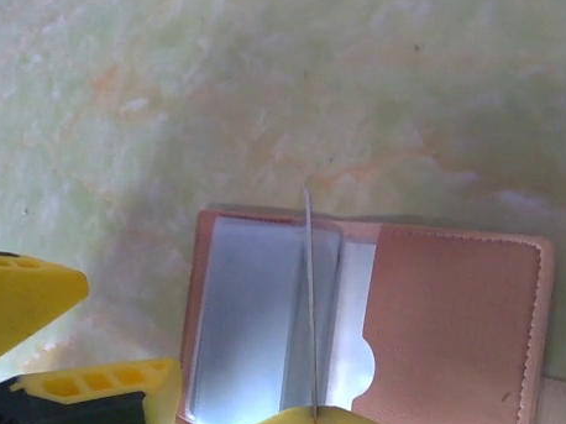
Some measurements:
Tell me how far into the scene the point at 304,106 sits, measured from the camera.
around 21.6 centimetres
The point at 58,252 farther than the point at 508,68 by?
around 17.6 centimetres
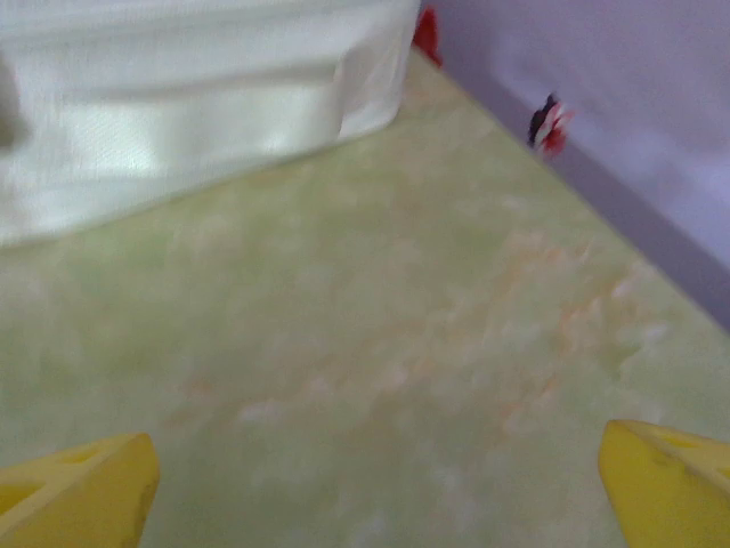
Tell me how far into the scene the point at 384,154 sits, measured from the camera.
around 26.3 centimetres
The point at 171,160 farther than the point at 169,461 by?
around 5.3 centimetres
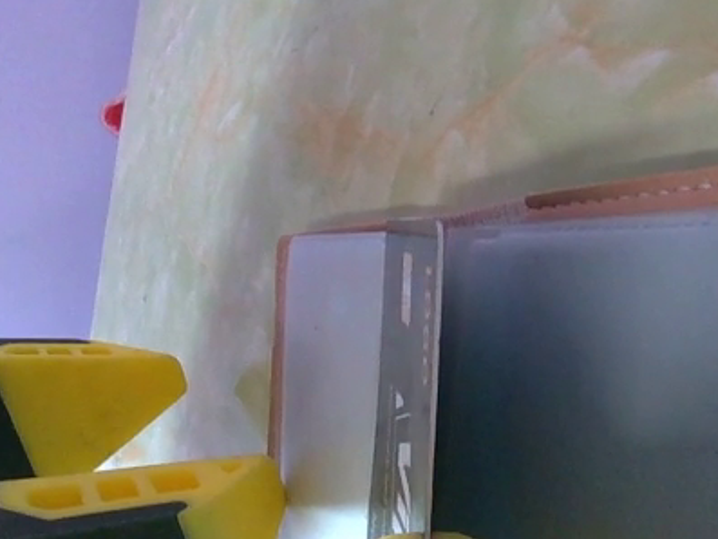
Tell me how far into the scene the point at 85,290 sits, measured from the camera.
around 63.7 centimetres
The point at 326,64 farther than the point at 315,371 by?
around 4.5 centimetres
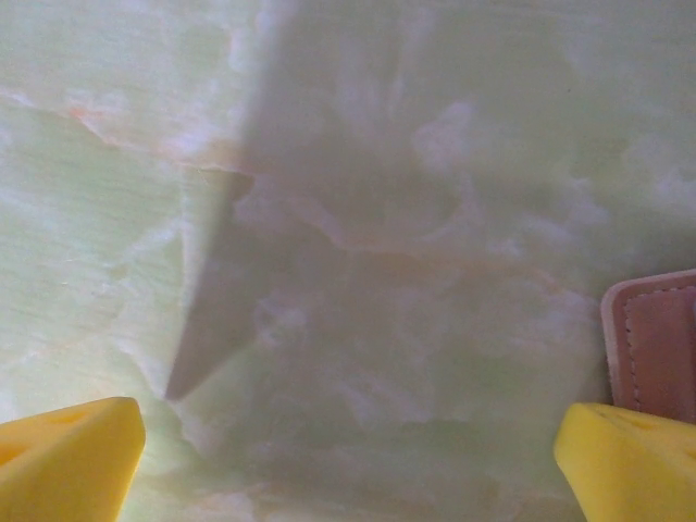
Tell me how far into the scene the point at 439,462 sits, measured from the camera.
around 9.5 centimetres
